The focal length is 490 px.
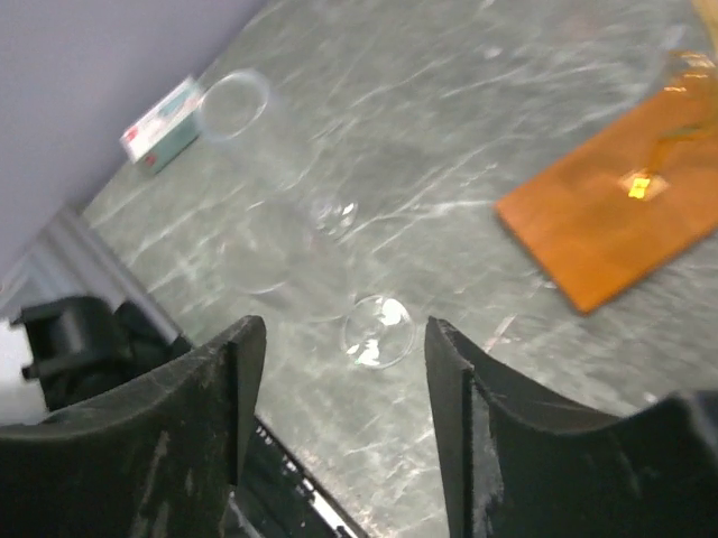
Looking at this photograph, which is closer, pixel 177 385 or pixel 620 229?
pixel 177 385

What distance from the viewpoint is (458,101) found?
1.633 ft

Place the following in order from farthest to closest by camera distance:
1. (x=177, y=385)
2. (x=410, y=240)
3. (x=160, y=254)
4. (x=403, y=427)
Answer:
1. (x=160, y=254)
2. (x=410, y=240)
3. (x=403, y=427)
4. (x=177, y=385)

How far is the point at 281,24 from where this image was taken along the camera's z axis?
623mm

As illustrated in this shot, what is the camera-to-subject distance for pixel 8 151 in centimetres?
54.8

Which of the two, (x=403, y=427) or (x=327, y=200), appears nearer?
(x=403, y=427)

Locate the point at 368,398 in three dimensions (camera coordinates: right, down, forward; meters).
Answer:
(0.008, 0.113, 0.425)

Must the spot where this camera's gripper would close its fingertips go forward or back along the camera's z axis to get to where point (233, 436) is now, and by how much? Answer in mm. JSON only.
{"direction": "back", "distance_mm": 33}

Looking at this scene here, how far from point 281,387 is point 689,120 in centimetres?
42.2

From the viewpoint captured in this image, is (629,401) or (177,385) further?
(629,401)

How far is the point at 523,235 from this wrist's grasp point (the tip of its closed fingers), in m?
0.300

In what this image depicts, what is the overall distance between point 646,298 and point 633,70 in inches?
8.75

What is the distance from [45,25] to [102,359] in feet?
1.233

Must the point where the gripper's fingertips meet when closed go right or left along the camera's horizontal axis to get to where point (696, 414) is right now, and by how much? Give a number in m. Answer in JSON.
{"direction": "right", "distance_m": 0.028}

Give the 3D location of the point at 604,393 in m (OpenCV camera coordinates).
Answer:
(0.187, 0.096, 0.369)

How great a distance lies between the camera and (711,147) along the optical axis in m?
0.384

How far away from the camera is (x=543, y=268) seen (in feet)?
1.312

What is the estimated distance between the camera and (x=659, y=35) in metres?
0.452

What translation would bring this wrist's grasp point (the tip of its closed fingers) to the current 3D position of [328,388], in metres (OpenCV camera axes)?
(-0.023, 0.090, 0.291)

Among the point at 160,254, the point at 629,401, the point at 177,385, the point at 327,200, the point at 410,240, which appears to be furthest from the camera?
the point at 160,254

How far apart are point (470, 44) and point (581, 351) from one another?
1.114 feet

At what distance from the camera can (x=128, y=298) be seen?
548 millimetres

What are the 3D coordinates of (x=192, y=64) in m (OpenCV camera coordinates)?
(-0.223, -0.273, 0.647)

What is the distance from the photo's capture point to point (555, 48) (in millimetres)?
482

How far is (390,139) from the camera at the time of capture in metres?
0.509

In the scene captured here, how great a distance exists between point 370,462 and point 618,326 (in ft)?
0.751

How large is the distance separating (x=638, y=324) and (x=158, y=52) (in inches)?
24.05
